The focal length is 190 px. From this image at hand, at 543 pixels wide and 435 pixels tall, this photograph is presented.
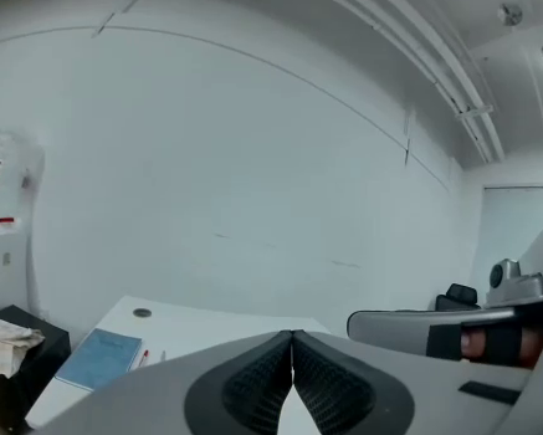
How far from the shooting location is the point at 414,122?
146.8 cm

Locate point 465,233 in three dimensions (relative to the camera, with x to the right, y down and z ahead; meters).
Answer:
(2.682, 0.147, 1.832)

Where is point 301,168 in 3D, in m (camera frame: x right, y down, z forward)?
(0.175, -0.297, 1.105)

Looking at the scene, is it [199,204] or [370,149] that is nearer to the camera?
[199,204]

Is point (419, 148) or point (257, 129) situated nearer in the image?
point (257, 129)

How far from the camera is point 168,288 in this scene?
0.879 m

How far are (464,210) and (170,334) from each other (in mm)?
3250

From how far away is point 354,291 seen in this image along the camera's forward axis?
1212 mm

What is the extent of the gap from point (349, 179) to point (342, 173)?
0.241ft

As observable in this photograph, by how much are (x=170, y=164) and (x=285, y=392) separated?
1.039m

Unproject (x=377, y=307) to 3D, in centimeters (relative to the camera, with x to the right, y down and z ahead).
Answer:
(85.6, 72.9, 127.8)

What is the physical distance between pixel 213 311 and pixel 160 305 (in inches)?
8.62

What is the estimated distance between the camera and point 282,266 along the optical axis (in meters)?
1.063

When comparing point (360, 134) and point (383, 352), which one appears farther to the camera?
point (360, 134)

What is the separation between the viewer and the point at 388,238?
132.2cm

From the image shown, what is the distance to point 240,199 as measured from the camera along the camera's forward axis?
100.3cm

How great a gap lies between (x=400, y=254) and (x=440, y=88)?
1537 mm

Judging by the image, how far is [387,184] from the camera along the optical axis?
4.333 feet

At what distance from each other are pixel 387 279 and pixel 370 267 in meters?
0.239

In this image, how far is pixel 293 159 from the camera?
42.91 inches

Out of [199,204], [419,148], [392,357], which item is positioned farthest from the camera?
[419,148]

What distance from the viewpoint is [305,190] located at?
1.111 metres

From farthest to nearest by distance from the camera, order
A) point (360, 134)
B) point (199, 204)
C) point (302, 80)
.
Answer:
point (360, 134), point (302, 80), point (199, 204)
